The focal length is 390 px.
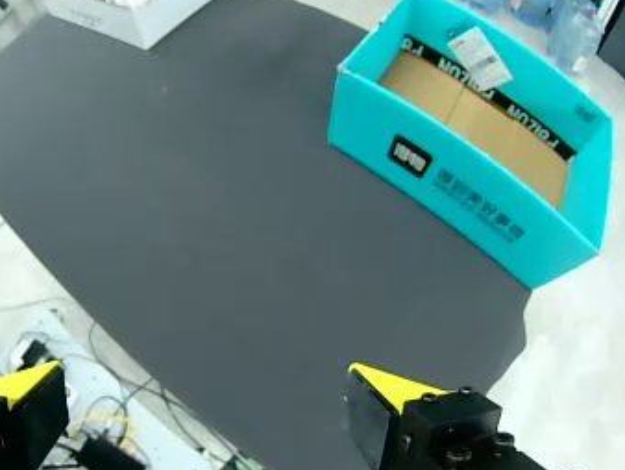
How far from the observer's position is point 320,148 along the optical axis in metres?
0.587

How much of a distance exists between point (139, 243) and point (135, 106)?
257mm

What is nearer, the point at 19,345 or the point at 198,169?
the point at 198,169

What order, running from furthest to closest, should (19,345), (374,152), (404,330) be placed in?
(19,345) > (374,152) > (404,330)

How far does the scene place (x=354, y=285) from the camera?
512 mm

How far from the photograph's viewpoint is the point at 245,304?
19.21 inches

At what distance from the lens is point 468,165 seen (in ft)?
1.458

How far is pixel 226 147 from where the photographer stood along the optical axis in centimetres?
57.4

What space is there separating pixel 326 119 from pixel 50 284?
3.918ft

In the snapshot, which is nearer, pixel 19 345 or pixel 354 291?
pixel 354 291

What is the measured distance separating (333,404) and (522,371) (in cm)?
112.0

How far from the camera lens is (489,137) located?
625 millimetres

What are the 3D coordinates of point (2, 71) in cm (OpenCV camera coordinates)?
(-66.9, -38.4, 61.9)

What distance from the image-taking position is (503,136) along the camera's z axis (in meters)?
0.631

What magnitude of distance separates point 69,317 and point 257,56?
108.5cm

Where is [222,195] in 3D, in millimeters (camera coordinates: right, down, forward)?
(-126, -57, 542)

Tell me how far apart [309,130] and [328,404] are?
0.396 meters

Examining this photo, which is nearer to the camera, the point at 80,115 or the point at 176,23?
the point at 80,115

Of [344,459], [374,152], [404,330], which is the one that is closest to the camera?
[344,459]

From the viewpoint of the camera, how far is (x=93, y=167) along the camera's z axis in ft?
1.775

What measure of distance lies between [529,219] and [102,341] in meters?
1.221

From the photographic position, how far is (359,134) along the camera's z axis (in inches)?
20.83

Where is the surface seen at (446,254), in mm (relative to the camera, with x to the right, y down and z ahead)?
(195, 27, 542)
